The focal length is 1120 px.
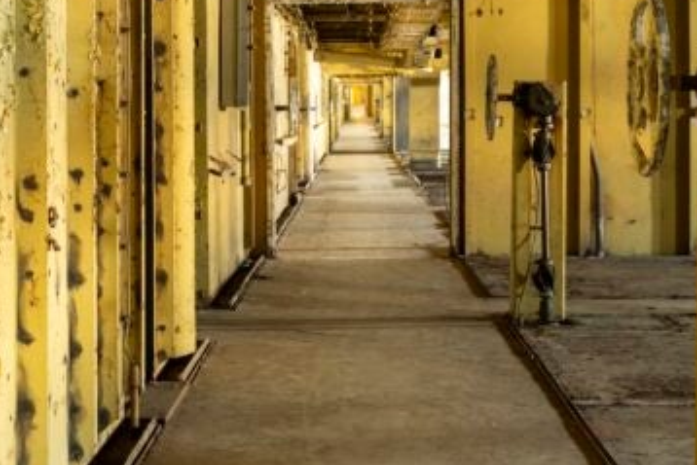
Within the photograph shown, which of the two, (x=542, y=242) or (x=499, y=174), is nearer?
(x=542, y=242)

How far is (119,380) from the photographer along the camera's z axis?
4.21 metres

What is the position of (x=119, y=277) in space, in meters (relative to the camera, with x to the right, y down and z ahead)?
(-0.84, 0.16, 4.10)

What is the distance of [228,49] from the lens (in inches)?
287

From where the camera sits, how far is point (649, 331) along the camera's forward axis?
6229 mm

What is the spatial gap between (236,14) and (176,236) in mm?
2327

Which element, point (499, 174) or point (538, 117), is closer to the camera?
point (538, 117)

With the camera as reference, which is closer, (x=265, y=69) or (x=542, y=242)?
(x=542, y=242)

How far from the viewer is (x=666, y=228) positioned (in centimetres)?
948

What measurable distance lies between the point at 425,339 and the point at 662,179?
414 cm

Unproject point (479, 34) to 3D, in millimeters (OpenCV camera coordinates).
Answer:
(1085, -1643, 9190)

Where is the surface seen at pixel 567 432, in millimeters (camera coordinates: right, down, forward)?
(830, 757, 4332)

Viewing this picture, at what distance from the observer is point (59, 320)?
11.0 ft

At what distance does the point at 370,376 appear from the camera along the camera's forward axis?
5256mm

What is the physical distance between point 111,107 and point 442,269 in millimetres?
5188

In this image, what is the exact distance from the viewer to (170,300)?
5339 mm

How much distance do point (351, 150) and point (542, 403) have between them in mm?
29214

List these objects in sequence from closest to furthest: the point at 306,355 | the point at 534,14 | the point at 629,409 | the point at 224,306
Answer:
the point at 629,409, the point at 306,355, the point at 224,306, the point at 534,14

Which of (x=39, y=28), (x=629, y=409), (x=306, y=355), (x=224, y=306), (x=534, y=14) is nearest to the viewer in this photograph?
(x=39, y=28)

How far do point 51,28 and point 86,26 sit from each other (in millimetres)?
389

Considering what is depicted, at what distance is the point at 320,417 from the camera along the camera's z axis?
457cm

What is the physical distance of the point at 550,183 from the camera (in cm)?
675

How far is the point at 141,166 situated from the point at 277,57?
7.65 metres
